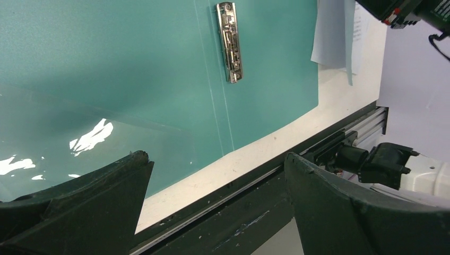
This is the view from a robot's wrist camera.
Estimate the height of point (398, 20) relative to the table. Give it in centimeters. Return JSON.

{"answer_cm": 14.4}

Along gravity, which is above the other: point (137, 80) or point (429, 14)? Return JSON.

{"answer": "point (429, 14)"}

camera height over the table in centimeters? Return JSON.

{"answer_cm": 25.8}

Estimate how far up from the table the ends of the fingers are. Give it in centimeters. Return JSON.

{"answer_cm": 14.3}

